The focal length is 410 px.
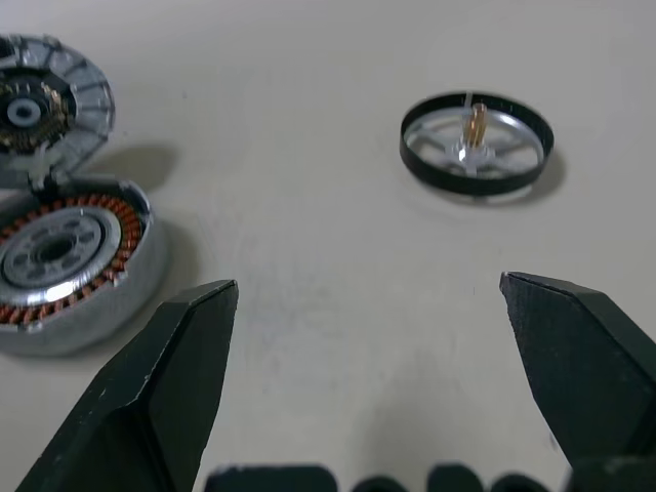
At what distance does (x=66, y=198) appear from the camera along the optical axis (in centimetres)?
20.9

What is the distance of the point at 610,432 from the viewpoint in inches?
2.58

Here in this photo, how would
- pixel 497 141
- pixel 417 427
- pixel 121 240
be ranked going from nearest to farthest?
pixel 417 427 → pixel 121 240 → pixel 497 141

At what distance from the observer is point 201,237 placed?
0.218 metres

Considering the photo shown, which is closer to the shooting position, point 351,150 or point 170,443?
point 170,443

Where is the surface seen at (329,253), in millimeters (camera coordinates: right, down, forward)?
(4, 3, 206)

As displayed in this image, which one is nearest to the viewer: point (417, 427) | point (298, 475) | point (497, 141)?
point (298, 475)

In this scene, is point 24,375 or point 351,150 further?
point 351,150

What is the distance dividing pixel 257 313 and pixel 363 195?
0.092 m

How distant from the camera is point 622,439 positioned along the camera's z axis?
63mm

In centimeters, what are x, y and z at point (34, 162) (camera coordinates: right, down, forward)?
(-14.8, -4.5, 20.6)

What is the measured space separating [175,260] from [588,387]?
0.185 meters

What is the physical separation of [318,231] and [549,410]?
149 mm

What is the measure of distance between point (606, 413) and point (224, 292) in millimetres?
77

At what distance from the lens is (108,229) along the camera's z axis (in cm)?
19.3

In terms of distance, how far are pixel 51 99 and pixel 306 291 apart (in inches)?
6.84

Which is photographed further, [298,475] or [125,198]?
[125,198]

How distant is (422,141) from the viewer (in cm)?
25.4

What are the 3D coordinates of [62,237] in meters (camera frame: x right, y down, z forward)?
(-0.124, -0.006, 0.191)

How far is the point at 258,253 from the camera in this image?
0.209 metres

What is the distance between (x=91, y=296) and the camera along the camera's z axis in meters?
0.166

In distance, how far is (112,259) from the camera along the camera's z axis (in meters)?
0.182
